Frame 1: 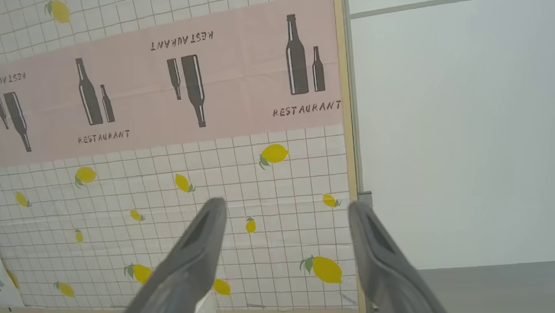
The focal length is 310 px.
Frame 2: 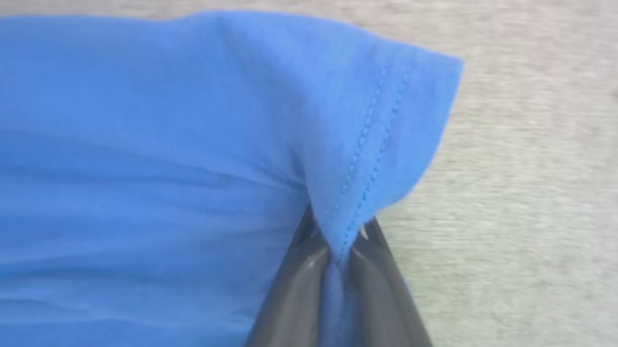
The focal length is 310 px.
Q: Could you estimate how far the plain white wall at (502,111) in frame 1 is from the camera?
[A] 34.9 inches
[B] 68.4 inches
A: A
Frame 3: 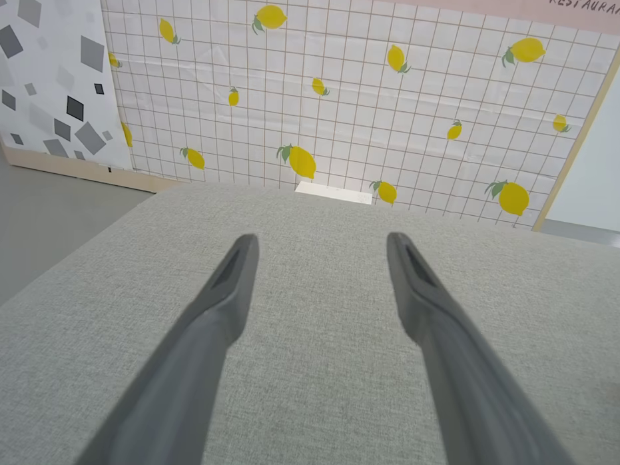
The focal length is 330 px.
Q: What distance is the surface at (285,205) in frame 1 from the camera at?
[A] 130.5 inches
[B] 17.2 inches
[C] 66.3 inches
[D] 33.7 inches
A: D
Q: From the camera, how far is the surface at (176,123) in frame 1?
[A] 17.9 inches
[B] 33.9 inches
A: B
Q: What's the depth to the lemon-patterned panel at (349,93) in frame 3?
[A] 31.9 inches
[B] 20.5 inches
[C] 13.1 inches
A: A
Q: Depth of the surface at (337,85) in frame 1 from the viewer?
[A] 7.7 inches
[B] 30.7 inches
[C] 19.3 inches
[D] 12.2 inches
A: B
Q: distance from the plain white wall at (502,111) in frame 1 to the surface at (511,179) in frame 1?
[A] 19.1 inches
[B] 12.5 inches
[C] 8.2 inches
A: C
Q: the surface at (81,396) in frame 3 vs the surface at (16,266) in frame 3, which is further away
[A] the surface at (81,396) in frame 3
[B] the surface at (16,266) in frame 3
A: B
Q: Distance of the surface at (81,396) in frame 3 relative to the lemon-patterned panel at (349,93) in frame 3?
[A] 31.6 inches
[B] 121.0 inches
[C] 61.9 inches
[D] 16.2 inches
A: A
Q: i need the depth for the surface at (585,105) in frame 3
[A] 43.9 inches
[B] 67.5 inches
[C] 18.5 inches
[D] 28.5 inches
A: D
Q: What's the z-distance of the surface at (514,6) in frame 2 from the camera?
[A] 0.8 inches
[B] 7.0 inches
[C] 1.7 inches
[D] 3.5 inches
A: D
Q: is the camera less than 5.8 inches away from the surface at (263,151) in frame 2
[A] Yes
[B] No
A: A
